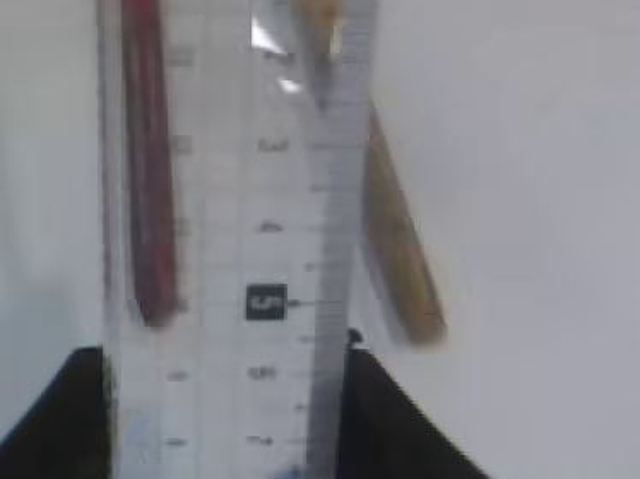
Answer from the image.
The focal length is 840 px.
> Estimate the straight-line distance from the gripper tips to the ruler seen at x=240, y=149. Measure in centimeters. Just the number.
4.1
> Where along the depth axis is the red glue stick seen at x=146, y=149, counting from the camera? Measure in centimeters. Just the number.
10.4
> what in-plane offset gets the end effector aligned with the red glue stick seen at x=146, y=149 in the wrist cam view
Measure in centimeters.
1.0 to the left / 4.0 up
